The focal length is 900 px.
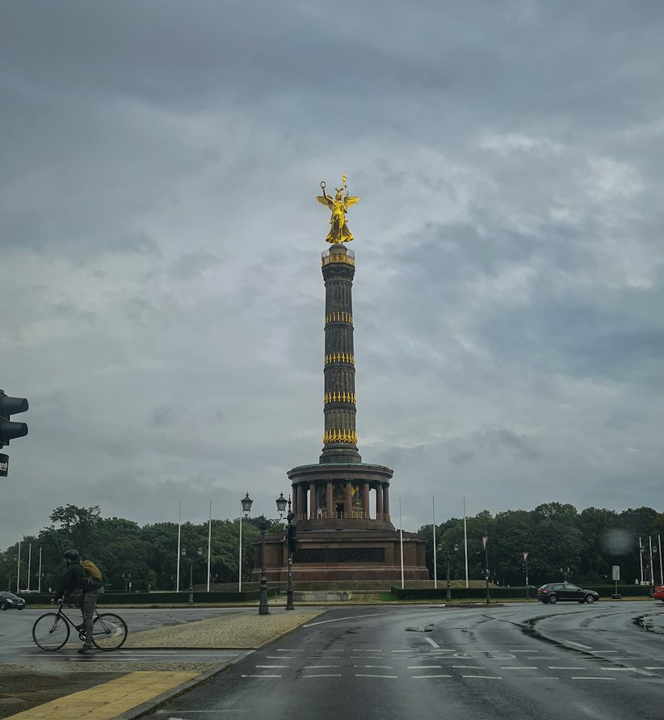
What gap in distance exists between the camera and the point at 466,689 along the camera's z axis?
1394 cm

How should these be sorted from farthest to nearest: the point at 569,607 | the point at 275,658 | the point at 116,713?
the point at 569,607
the point at 275,658
the point at 116,713

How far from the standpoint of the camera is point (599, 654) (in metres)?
19.8

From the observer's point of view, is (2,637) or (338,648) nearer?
(338,648)

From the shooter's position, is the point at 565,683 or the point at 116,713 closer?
the point at 116,713

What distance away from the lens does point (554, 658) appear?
1913 centimetres

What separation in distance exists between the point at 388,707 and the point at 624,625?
22.1 meters

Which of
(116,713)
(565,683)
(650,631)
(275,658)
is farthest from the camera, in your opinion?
(650,631)

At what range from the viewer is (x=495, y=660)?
61.1 ft

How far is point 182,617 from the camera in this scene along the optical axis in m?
40.3

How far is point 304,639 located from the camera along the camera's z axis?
25597 millimetres

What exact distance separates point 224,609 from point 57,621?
3362 centimetres

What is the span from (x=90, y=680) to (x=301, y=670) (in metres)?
4.15

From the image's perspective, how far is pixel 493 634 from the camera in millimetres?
26661

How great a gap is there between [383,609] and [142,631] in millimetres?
22858

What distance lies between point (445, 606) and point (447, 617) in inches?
714

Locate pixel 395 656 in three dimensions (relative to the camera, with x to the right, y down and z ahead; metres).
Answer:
(1.41, 6.59, 19.95)

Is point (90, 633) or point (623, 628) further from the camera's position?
point (623, 628)

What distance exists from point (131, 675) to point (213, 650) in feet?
20.8

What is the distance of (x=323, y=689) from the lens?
14233 mm

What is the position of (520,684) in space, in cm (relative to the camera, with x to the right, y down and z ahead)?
(308, 529, 1461)

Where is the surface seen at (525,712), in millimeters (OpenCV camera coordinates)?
(2517, 4583, 11643)

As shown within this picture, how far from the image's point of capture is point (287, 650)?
71.4 feet
